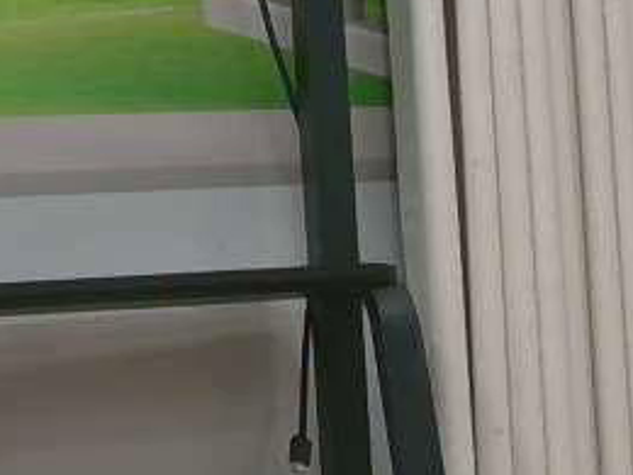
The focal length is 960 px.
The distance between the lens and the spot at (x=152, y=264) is 1019 millimeters.
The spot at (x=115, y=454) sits 985 millimeters from the camera.
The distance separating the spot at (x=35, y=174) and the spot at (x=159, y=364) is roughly 242 millimeters.
